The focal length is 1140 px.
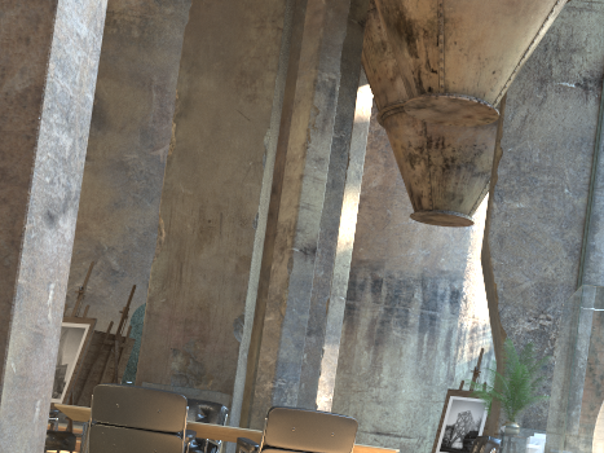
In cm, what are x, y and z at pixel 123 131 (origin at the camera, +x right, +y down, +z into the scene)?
(-305, -160, 1976)

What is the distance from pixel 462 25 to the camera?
968 cm

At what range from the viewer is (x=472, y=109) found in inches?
394

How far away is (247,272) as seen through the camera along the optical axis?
1230cm

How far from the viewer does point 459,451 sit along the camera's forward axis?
14003 mm

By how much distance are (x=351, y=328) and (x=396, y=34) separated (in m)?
9.11

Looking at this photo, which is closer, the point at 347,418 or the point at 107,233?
the point at 347,418

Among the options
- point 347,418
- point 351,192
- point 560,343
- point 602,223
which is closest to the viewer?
point 347,418

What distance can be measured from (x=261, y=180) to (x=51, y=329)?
6.79m

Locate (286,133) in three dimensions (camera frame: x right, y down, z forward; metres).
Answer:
(-0.28, -1.59, 20.33)

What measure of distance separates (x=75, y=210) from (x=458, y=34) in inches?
183

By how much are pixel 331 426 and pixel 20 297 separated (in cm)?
256

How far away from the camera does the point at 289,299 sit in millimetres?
11296

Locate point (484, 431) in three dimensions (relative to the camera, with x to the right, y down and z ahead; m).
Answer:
(2.26, 2.53, 13.96)

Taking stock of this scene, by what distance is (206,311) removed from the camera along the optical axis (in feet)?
40.2

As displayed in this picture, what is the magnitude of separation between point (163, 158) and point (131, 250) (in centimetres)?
171

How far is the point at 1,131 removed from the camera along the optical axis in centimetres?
545

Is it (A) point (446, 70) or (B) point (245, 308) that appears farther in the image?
(B) point (245, 308)

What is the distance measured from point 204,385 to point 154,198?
811cm

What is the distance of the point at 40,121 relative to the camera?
17.9 ft

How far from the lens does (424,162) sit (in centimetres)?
1439

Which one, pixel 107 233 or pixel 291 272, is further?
pixel 107 233

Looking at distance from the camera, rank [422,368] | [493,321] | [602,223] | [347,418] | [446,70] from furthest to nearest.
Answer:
[602,223] > [422,368] > [493,321] > [446,70] > [347,418]
